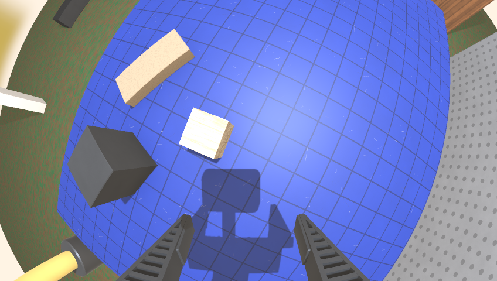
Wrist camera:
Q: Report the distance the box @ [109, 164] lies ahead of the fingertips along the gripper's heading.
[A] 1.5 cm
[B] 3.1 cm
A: [B]
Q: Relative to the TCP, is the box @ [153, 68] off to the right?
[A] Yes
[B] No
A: [B]
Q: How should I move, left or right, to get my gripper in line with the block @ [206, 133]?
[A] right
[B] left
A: [B]
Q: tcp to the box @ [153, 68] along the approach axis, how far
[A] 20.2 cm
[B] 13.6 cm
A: [B]
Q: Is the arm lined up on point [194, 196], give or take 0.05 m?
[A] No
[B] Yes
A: [A]
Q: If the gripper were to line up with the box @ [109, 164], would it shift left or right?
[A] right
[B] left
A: [B]
